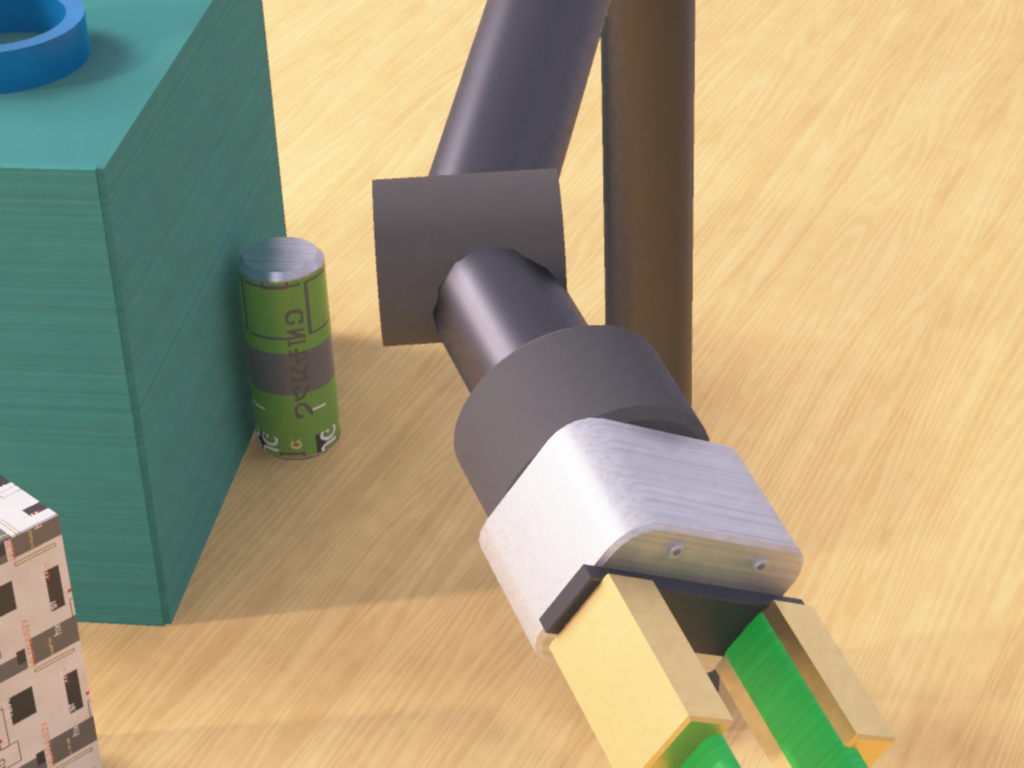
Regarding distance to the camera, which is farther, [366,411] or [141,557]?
[366,411]

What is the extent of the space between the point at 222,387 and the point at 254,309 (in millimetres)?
51

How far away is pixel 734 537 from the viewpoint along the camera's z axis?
25.04 inches

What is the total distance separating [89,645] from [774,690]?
0.705 metres

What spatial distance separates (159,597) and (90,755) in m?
0.146

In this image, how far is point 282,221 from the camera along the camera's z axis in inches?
59.44

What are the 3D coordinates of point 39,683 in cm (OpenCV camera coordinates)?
(-22.9, 14.5, 110.4)

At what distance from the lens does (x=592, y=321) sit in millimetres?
1558

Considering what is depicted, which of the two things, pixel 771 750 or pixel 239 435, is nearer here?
pixel 771 750

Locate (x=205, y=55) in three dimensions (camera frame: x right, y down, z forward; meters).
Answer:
(-0.176, -0.189, 1.312)

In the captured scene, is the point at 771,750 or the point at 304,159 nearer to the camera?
the point at 771,750

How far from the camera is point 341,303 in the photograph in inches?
62.74

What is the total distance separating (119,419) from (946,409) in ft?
1.760

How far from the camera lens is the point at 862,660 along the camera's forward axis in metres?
1.236

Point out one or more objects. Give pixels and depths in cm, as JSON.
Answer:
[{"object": "can", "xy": [289, 347], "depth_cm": 137.9}]

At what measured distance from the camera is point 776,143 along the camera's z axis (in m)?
1.783

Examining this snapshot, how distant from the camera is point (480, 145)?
0.746m

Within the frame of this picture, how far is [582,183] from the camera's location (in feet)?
5.699
